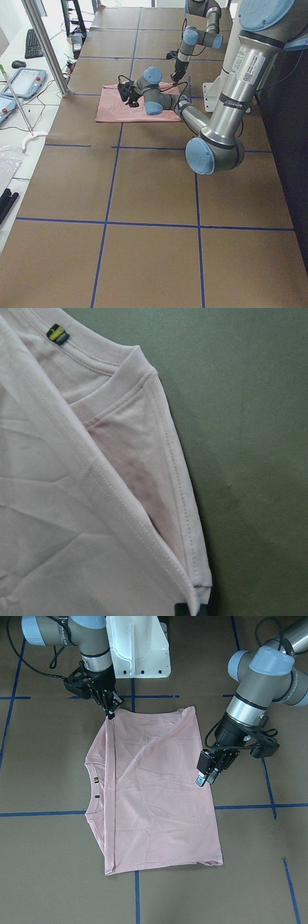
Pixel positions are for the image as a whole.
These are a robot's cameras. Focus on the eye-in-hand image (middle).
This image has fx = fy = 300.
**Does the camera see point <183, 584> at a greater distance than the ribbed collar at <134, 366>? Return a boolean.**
False

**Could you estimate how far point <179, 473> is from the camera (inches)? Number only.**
7.3

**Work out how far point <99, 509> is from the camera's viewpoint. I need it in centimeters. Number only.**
19.1

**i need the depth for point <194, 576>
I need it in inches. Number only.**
6.5

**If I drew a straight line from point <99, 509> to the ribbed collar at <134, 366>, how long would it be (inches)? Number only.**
3.9

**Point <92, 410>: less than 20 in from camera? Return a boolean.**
True

